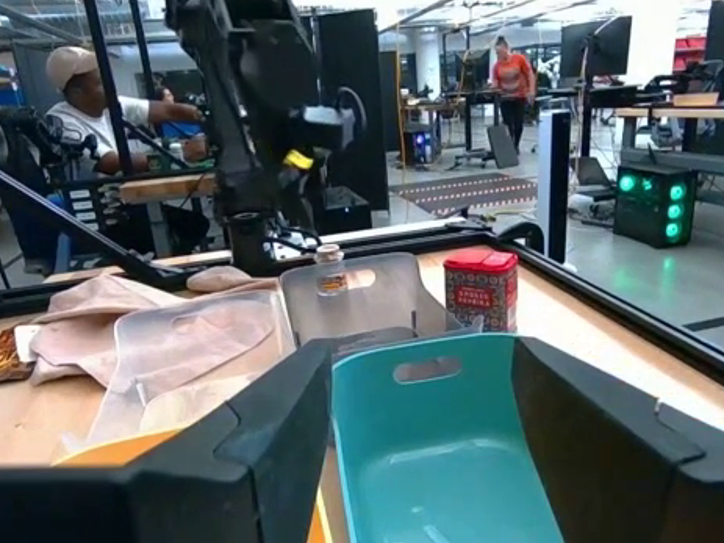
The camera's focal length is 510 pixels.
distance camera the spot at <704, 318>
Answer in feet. 7.4 ft.
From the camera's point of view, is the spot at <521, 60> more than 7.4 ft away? Yes.
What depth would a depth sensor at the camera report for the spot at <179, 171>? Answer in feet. 5.9 ft.
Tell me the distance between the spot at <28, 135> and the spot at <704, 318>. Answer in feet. 9.5 ft.
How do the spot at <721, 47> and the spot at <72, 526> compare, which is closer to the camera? The spot at <72, 526>.
